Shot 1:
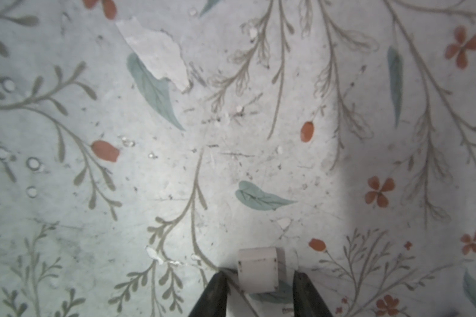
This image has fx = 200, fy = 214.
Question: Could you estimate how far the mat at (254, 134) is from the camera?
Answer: 85 millimetres

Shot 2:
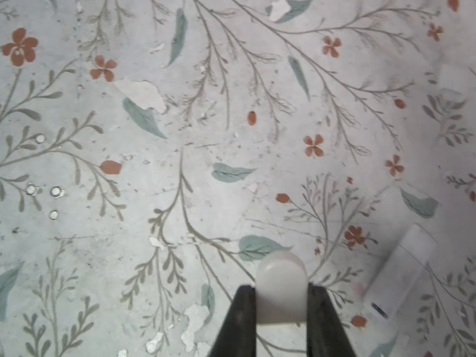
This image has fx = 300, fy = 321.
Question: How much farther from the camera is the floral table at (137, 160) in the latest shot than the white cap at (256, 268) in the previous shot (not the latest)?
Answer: 79 millimetres

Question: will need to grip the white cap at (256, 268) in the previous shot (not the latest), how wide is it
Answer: 18 millimetres

